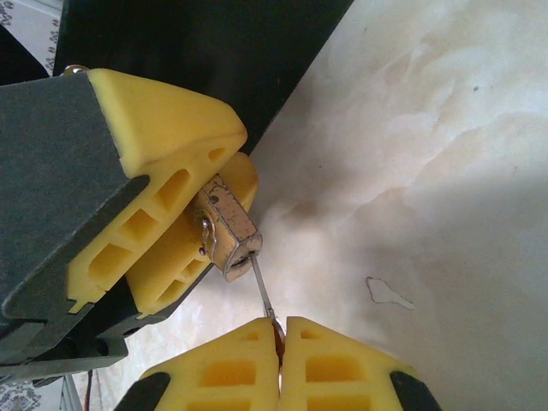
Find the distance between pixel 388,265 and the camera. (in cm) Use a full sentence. The distance from the camera to pixel 388,265 is 9.8 centimetres.
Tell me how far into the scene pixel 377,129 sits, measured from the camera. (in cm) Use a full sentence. The photo places pixel 377,129 at a depth of 10.7 centimetres.
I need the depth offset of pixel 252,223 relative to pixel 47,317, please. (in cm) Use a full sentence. Subtracting the depth of pixel 47,317 from that of pixel 252,223 gives 2.2 centimetres.
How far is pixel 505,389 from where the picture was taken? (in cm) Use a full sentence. The camera sees pixel 505,389 at a depth of 7.1 centimetres.
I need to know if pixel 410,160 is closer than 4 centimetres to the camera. no
